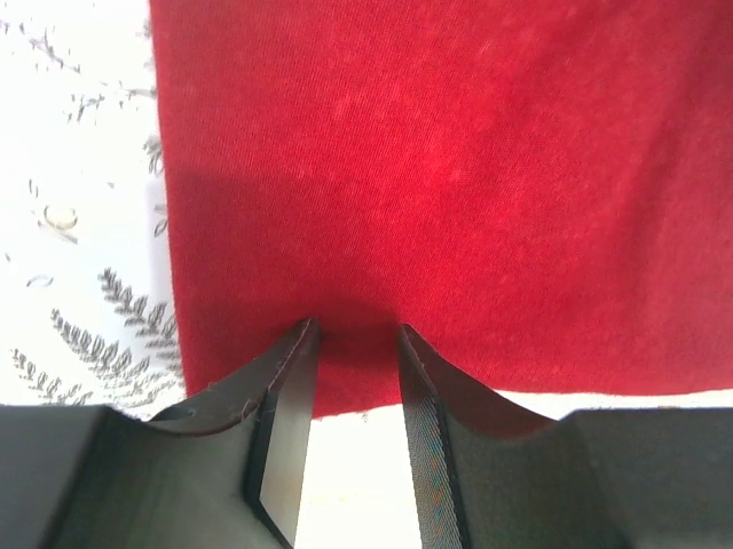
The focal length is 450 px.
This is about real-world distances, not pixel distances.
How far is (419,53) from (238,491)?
11.2 centimetres

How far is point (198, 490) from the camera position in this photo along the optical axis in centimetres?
5.1

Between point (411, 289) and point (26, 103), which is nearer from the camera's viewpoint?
point (26, 103)

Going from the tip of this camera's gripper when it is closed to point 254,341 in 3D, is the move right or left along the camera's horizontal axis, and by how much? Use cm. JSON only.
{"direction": "left", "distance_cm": 3.2}

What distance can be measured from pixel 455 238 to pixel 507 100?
4.4 cm

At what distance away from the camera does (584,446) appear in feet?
0.104

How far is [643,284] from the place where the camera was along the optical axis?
0.172 metres

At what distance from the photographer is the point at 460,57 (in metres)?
0.121

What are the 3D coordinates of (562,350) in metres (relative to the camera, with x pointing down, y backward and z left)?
(0.029, -0.179, -0.082)

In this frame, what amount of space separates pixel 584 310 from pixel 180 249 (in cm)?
14.7

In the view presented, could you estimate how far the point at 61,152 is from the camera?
110 millimetres

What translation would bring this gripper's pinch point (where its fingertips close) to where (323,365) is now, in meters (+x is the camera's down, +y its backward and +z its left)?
(0.012, -0.007, 0.010)

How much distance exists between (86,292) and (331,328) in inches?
2.91

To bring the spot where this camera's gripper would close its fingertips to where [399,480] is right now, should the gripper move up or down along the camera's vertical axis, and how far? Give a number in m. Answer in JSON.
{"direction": "down", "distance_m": 0.076}

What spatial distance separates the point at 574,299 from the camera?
169 mm

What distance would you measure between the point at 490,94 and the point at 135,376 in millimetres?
140

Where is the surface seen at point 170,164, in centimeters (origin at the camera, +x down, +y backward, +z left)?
(-3.0, -11.6, 4.9)

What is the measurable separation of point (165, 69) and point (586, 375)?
0.621 feet

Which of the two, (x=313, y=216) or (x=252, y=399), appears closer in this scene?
(x=252, y=399)

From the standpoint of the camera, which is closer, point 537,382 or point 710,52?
point 710,52

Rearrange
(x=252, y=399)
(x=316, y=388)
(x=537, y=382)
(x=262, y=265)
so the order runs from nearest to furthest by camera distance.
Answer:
(x=252, y=399) → (x=262, y=265) → (x=316, y=388) → (x=537, y=382)

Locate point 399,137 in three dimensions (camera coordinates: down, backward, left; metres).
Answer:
(-0.040, -0.127, -0.012)

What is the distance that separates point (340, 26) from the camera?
0.111 metres

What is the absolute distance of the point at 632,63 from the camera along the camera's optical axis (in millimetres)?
134

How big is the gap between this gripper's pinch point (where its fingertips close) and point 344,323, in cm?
0.5

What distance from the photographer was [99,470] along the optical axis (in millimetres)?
32

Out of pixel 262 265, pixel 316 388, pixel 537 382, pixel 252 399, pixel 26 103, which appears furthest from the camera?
pixel 537 382
